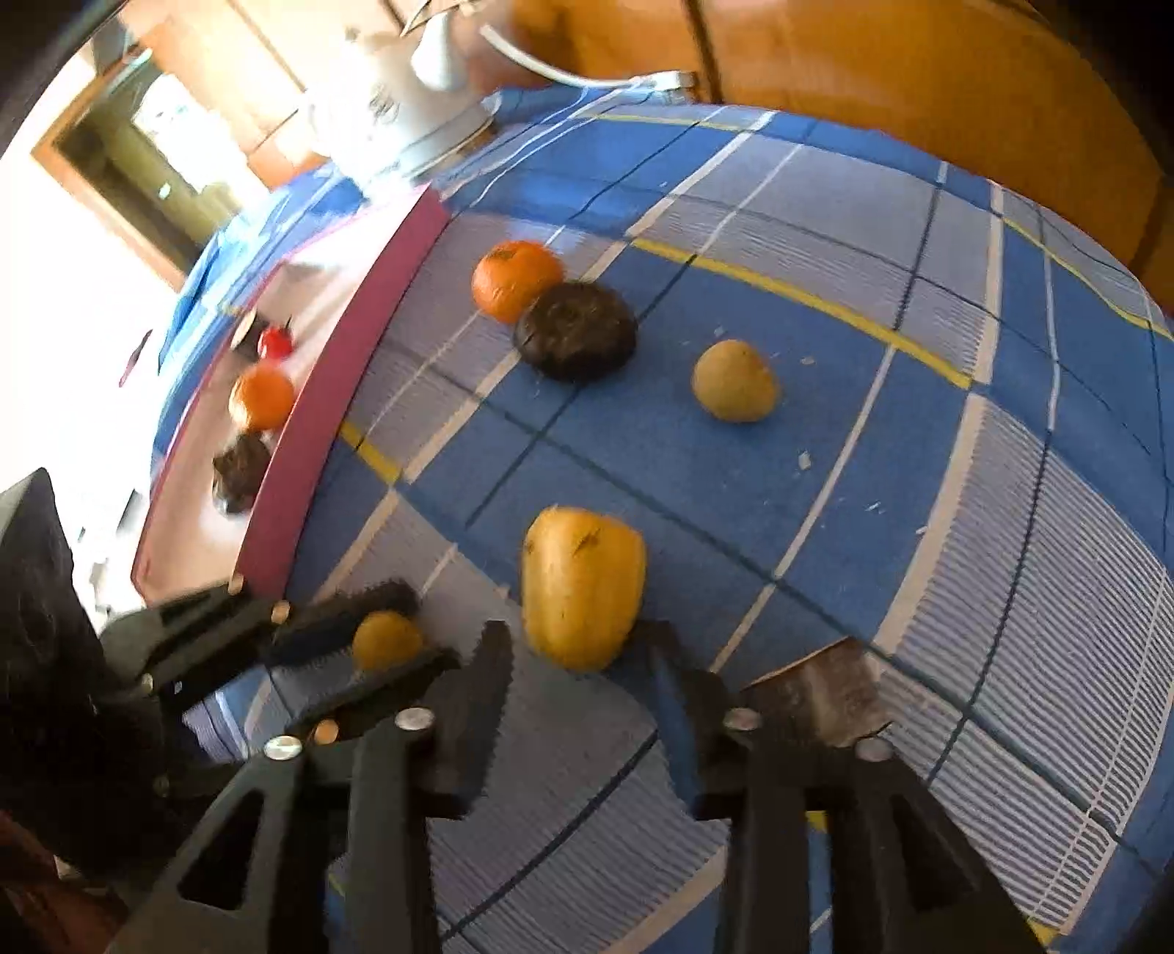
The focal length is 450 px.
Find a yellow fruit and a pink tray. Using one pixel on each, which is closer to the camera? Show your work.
Yellow fruit: at (585, 564), depth ≈ 11.1 cm
Pink tray: at (344, 282), depth ≈ 26.8 cm
Compare the depths: 11.1 < 26.8
Closer to the camera: yellow fruit
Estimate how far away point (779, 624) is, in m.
0.118
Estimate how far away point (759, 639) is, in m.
0.118
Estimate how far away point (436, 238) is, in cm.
24.4
